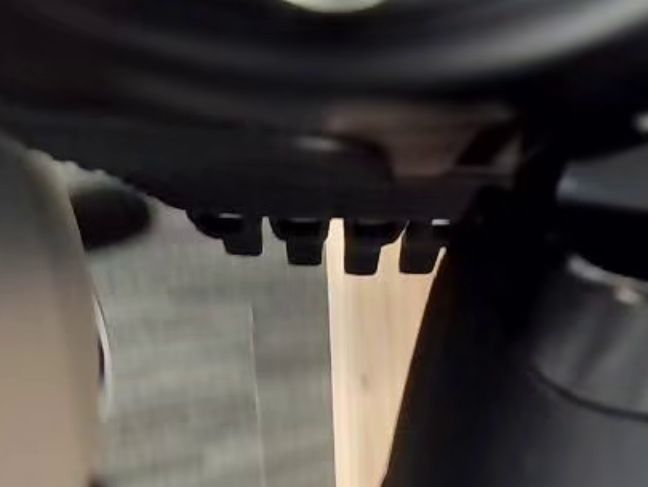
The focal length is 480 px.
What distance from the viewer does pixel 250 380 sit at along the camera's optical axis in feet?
2.108

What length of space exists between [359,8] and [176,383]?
0.622m

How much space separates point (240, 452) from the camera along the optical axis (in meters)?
0.647

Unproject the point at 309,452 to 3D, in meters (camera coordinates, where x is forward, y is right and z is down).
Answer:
(0.696, -0.024, 0.324)

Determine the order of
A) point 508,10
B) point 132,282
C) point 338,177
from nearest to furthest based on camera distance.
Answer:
point 508,10
point 338,177
point 132,282

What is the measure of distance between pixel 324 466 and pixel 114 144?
74.9 cm

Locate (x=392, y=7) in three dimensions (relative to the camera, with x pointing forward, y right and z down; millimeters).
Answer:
(44, 6, -20)

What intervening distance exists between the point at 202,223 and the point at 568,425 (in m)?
0.087

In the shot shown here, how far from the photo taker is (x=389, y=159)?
58 mm

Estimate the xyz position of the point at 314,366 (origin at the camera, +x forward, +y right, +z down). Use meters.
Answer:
(0.685, -0.016, 0.182)

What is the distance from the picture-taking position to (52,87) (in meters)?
0.052

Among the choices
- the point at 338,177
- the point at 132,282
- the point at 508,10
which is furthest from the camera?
the point at 132,282

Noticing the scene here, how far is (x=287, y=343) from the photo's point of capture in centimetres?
66.2

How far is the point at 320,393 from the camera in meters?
0.694

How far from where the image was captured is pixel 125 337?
56.8 centimetres

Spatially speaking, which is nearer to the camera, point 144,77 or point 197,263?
point 144,77

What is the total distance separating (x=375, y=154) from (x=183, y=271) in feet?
1.857

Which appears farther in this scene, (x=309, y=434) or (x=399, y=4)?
(x=309, y=434)

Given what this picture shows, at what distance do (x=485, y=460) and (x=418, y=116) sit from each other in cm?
3.7

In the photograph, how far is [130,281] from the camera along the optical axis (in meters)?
0.566

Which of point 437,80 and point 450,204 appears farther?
point 450,204

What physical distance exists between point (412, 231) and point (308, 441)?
0.656m

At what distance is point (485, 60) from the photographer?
0.045 metres
